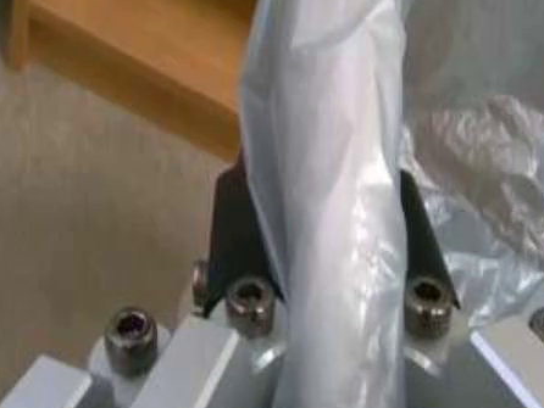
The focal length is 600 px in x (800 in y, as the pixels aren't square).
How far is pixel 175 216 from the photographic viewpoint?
503 millimetres

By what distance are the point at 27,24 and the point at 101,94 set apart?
0.077m

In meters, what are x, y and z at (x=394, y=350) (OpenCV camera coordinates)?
(0.019, 0.017, 0.095)

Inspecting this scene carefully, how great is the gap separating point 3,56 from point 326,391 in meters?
0.479

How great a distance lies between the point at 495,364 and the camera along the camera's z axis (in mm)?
83

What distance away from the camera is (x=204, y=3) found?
52.0cm

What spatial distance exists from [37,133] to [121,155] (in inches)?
2.73

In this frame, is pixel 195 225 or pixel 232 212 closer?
pixel 232 212

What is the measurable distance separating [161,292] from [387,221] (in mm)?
394

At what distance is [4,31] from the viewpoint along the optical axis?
503 mm

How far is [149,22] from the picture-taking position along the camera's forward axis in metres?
0.487

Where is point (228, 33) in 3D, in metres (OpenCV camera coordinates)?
(-0.038, -0.113, 0.519)

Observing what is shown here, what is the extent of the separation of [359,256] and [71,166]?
0.425 m

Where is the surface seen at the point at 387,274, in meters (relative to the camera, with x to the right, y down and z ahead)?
(0.018, 0.008, 0.097)

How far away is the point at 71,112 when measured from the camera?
19.65 inches

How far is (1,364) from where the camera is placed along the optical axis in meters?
0.408

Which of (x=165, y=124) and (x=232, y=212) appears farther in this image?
(x=165, y=124)

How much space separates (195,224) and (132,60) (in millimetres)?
117

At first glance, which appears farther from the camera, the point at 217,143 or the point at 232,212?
the point at 217,143

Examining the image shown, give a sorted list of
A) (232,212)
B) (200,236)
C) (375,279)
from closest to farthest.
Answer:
(375,279), (232,212), (200,236)

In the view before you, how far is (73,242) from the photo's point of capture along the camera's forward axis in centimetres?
46.1

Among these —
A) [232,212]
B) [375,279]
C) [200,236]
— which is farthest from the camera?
[200,236]

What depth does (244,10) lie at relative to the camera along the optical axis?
0.539 meters
